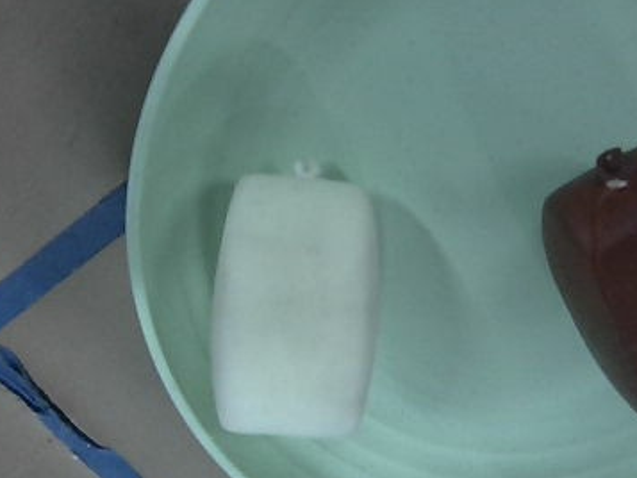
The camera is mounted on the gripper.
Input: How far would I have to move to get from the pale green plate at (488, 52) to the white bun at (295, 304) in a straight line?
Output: 7.7 cm
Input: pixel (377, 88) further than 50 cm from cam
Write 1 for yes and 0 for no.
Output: 0
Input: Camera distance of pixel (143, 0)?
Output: 19.8 cm
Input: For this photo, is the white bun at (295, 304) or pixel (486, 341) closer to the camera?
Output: The white bun at (295, 304)
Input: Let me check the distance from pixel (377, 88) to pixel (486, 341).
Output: 7.6 cm
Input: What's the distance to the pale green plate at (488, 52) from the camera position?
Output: 19.9 cm
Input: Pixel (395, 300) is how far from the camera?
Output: 22.0 cm
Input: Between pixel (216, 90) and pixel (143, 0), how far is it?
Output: 2.9 cm
